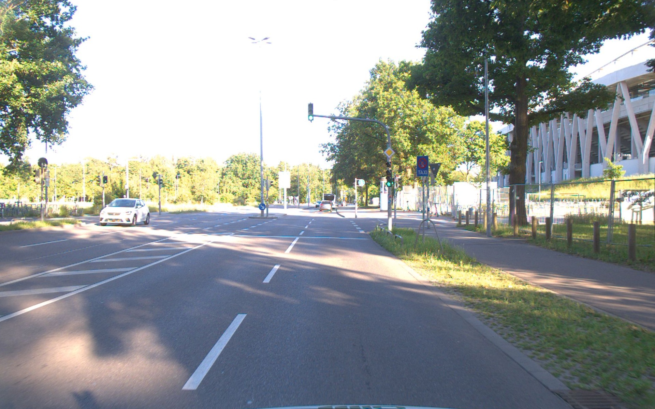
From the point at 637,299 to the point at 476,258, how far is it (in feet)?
19.7

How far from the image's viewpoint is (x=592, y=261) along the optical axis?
13.5m

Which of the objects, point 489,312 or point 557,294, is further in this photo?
point 557,294

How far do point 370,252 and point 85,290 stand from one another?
9213 millimetres

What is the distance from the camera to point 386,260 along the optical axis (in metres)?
14.9

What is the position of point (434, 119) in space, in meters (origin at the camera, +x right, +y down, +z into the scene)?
(13.02, -9.97, 70.77)

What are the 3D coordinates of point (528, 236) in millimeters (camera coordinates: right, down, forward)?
(7494, 1273, 21061)

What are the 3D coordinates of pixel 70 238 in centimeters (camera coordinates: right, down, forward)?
(-953, 128, 1996)

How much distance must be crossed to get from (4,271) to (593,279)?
11.7 metres

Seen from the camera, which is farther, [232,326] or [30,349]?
[232,326]

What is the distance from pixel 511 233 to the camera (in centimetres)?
2176

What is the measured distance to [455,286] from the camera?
10.1 meters

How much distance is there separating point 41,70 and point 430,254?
61.6ft

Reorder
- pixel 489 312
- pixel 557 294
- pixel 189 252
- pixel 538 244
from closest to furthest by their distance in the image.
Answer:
1. pixel 489 312
2. pixel 557 294
3. pixel 189 252
4. pixel 538 244

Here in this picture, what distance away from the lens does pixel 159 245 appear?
1794 cm

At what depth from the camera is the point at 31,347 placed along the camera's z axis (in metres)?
5.68

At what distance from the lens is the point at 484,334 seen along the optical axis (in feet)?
21.7

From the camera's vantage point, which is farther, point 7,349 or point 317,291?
point 317,291

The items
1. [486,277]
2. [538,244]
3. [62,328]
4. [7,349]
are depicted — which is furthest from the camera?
[538,244]

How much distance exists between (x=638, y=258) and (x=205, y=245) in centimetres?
1242

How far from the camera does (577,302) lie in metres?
8.20

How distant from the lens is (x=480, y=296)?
9015 mm

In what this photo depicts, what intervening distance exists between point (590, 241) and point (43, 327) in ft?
50.5
